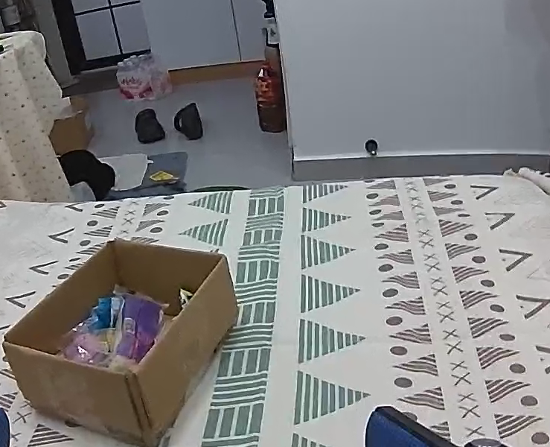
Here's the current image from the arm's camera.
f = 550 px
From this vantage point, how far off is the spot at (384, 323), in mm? 605
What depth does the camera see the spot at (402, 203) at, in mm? 811
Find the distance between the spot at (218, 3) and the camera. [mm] 2769
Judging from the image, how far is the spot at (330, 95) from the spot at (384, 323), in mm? 1283
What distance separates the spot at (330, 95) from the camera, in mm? 1775
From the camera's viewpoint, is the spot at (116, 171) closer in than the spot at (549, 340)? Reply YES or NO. NO
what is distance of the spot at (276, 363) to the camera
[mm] 568
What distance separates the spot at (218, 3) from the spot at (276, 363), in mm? 2575
